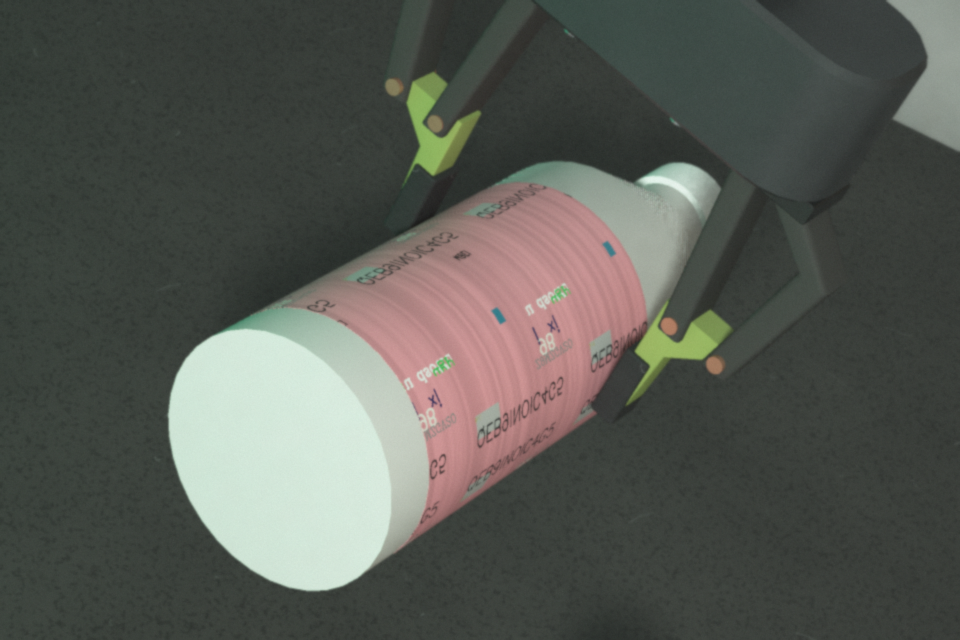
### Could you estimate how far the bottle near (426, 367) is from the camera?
~0.635 m

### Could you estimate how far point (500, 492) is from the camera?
~0.856 m

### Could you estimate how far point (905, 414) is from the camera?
~0.955 m

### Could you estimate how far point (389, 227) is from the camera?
~0.713 m

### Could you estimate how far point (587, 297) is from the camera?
~0.686 m

